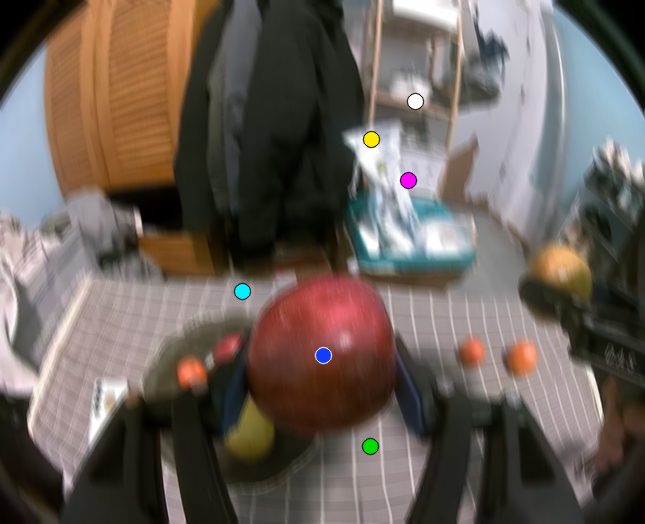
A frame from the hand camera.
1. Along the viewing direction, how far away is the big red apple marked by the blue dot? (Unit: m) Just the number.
0.072
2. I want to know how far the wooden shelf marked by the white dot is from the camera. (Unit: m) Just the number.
0.629
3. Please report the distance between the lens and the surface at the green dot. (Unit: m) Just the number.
0.236
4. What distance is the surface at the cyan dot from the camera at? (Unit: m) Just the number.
0.410
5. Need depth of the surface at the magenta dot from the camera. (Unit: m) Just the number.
0.758
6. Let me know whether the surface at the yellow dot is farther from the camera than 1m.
No
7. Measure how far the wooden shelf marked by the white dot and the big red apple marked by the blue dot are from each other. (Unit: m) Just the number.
0.868
